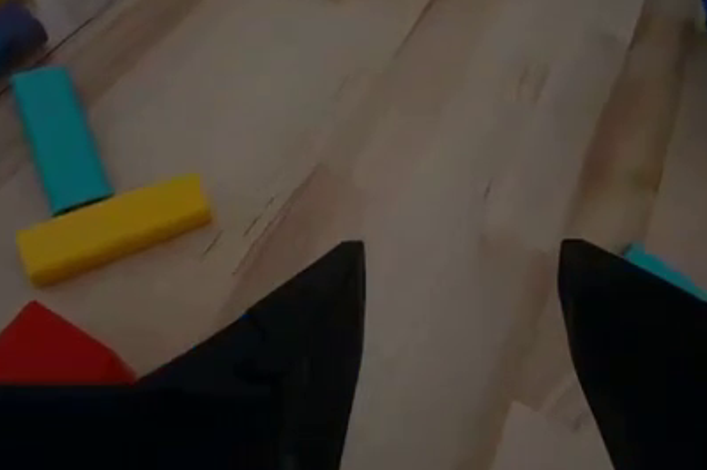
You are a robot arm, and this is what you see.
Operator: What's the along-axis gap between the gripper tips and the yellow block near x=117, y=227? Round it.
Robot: 13 cm.
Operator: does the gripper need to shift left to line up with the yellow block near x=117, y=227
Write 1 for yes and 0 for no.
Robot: 1
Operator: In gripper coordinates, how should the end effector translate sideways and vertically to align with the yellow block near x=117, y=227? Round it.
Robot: 14 cm to the left / 5 cm down.
